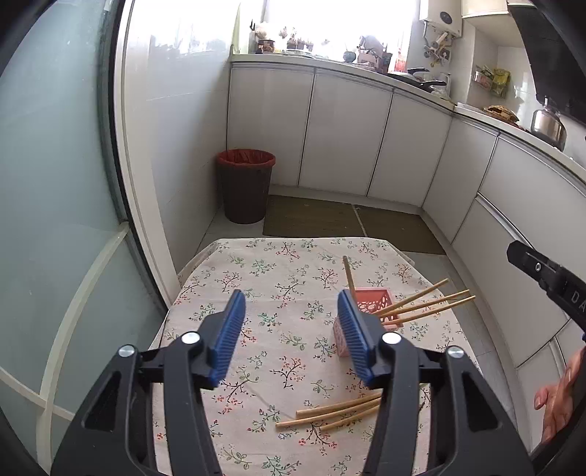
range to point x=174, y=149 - 549 mm
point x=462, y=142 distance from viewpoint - 864 mm
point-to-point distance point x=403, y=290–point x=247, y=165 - 707 mm
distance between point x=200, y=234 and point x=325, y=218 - 634 mm
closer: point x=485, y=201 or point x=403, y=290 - point x=403, y=290
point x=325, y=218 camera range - 1174 mm
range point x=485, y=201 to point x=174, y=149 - 1229 mm
